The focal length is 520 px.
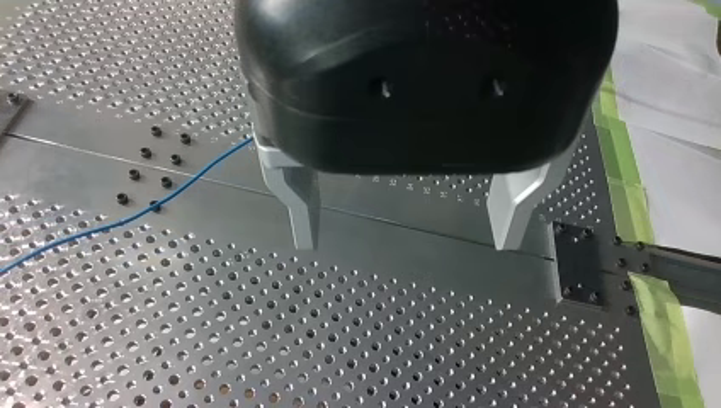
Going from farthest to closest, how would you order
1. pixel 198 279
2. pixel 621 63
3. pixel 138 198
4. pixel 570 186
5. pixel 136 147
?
pixel 621 63, pixel 570 186, pixel 136 147, pixel 138 198, pixel 198 279

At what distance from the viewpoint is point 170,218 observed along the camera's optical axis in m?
0.491

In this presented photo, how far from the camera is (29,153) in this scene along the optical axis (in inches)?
19.50

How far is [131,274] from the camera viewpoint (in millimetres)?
452

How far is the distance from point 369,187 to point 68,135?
30.8 centimetres

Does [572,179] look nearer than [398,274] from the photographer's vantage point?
No

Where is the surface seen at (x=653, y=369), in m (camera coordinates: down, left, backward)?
(0.149, -0.286, -0.516)

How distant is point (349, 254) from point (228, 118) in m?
0.211

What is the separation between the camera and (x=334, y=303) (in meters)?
0.481

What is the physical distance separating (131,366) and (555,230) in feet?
1.472

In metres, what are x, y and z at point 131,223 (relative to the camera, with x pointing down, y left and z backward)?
(0.003, 0.217, -0.479)

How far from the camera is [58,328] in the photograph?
0.414 m

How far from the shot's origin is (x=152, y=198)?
1.636 feet

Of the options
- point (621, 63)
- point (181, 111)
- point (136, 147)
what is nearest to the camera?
point (136, 147)

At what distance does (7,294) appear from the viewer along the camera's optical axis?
0.420m

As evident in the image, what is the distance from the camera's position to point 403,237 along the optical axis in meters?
0.539

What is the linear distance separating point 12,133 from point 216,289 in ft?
0.852

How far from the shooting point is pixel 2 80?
536 millimetres

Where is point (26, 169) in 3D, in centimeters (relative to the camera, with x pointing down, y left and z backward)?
(-4.8, 31.9, -48.6)

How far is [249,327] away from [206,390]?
0.061m

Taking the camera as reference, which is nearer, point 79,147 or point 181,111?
point 79,147

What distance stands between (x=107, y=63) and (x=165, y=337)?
13.20 inches

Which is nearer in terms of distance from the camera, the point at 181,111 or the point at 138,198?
the point at 138,198
